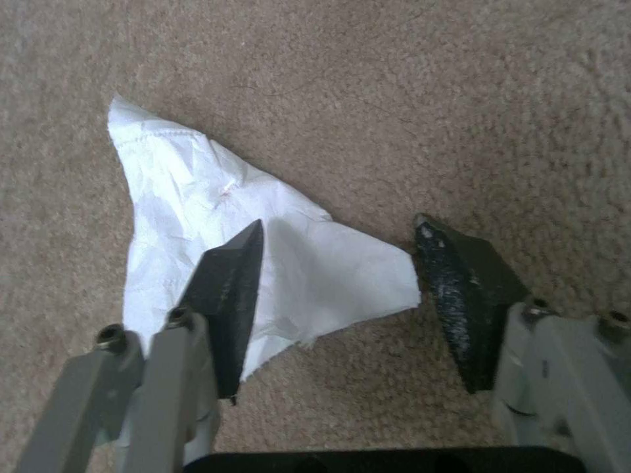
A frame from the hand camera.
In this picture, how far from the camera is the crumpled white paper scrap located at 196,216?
The camera sees the crumpled white paper scrap located at 196,216 at a depth of 6.5 in.
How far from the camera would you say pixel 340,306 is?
Measured from the camera, pixel 340,306 is 6.4 in away.
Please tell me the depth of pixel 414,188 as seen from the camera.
The camera sees pixel 414,188 at a depth of 6.3 in.
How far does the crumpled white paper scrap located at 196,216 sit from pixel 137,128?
The actual distance between pixel 137,128 and the crumpled white paper scrap located at 196,216 is close to 2.4 in.
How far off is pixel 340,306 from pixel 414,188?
As the crow flies, pixel 414,188 to pixel 340,306 is 2.3 in.
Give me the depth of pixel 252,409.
The camera sees pixel 252,409 at a depth of 7.0 in.
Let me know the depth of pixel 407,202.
From the viewpoint of this photo, pixel 407,202 is 6.4 in away.
